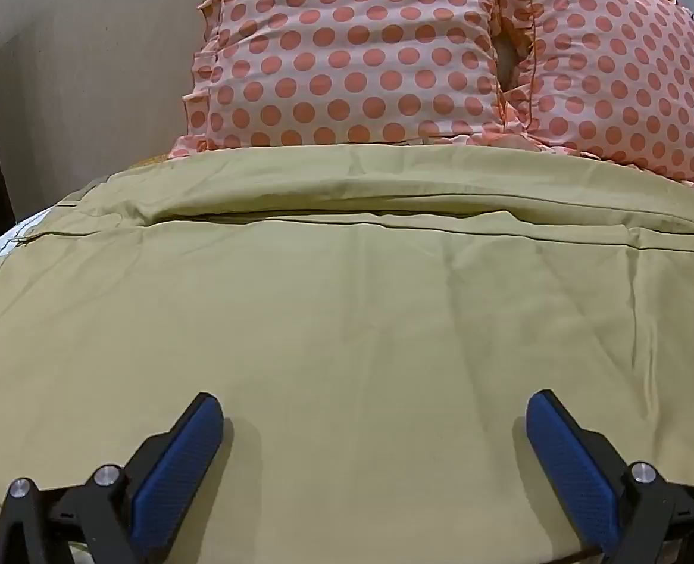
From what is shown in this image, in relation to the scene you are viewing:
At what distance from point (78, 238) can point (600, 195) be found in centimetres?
46.8

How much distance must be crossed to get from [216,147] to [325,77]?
18.4 centimetres

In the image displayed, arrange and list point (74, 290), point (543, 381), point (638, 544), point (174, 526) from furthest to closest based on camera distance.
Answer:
point (74, 290) → point (543, 381) → point (174, 526) → point (638, 544)

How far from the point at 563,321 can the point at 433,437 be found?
87mm

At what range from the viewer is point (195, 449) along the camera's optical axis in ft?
0.283

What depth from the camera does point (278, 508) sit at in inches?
3.39

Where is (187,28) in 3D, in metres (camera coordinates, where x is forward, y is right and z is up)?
(0.492, -0.292, 0.450)

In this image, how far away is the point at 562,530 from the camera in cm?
6.9

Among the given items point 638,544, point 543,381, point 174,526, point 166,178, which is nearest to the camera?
point 638,544

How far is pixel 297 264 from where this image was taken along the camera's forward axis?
0.642 feet

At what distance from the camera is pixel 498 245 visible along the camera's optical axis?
0.653 feet

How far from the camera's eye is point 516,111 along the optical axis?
1.556 feet

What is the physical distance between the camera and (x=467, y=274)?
0.176 m

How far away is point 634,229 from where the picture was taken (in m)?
0.216

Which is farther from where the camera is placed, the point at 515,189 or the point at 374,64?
the point at 374,64

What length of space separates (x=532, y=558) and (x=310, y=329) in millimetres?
119

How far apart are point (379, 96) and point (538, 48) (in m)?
0.277

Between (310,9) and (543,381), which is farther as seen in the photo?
(310,9)

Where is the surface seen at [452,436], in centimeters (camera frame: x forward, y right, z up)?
(10.3, 3.2, -4.8)

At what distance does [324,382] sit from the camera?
0.128 metres

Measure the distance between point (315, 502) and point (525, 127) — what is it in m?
0.547

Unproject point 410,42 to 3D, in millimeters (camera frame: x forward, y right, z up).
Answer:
(404, 78, 318)

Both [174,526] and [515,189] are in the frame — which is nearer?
[174,526]
